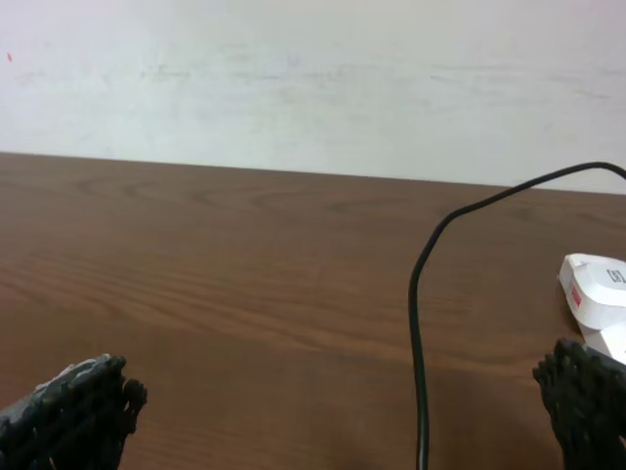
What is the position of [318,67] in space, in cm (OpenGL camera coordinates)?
(0.9, 22.9, -57.7)

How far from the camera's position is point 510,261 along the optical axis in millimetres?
420

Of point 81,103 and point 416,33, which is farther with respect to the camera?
point 81,103

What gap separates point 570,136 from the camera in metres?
0.539

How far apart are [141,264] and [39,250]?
0.445 feet

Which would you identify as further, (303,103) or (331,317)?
(303,103)

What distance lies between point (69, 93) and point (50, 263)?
0.363m

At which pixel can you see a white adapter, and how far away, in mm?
(607, 281), 295 mm

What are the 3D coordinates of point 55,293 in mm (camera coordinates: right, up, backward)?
(-251, -57, -415)

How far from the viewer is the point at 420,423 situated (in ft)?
0.886

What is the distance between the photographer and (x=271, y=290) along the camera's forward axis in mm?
401

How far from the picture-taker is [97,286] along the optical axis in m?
0.420

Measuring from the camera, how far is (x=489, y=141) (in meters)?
0.570

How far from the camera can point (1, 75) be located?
2.325 feet

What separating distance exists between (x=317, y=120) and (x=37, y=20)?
456mm

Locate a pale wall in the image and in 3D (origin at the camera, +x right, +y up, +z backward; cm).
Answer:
(326, 78), at (1.9, 21.5, -58.2)

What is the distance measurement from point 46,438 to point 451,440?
249 millimetres

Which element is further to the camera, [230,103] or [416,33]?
[230,103]

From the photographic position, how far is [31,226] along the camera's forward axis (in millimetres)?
539

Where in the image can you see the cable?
(420, 381)
